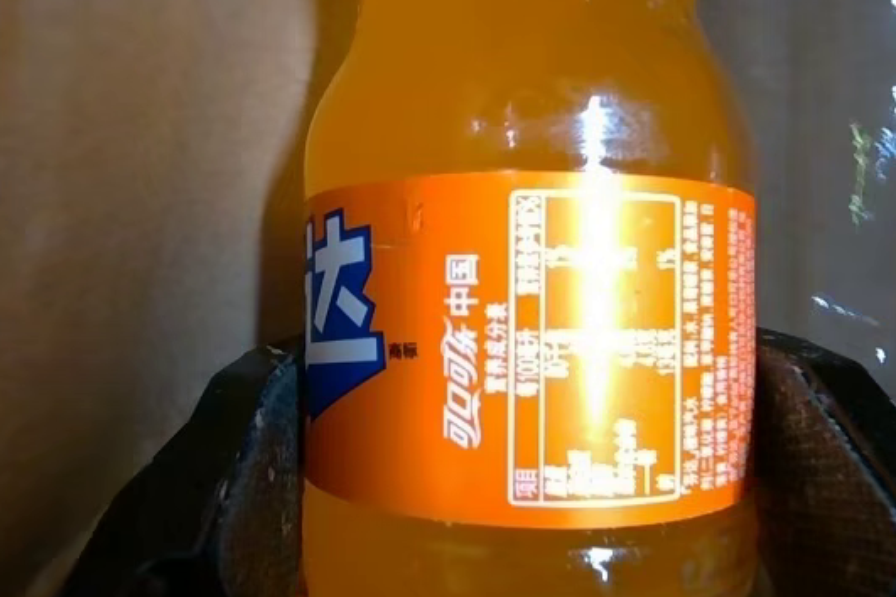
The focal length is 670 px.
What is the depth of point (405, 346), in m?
0.071
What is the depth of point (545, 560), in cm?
6.9
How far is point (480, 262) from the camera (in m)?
0.069
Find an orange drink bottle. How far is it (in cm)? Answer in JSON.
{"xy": [530, 236], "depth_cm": 6.9}
